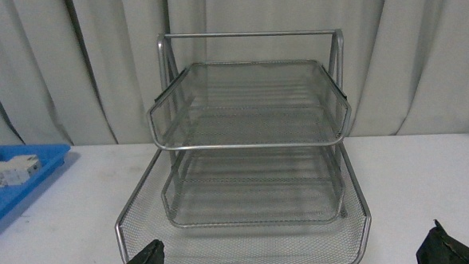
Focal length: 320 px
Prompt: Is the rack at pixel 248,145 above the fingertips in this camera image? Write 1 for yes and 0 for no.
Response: 1

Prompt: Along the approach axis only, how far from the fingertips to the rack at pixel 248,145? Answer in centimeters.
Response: 27.7 centimeters

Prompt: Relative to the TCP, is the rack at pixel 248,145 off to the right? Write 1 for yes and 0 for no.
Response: 0

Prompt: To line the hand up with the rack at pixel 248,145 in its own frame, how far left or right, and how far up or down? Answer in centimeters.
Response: 1.8 centimeters left and 10.0 centimeters down

